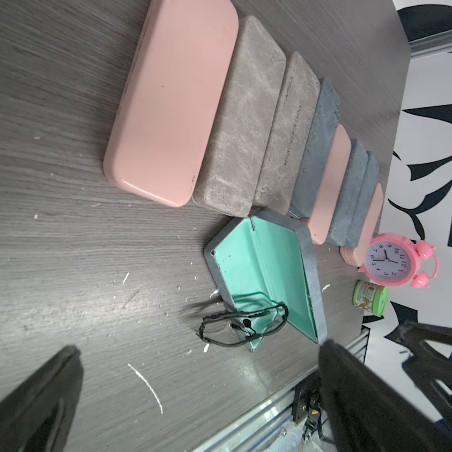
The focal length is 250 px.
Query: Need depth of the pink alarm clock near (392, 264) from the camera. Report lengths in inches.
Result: about 21.5 in
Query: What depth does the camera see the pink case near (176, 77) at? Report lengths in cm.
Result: about 17.6 cm
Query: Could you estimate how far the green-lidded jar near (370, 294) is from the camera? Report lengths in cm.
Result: about 57.2 cm
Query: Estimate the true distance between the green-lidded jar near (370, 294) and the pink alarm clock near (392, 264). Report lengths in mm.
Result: about 79 mm
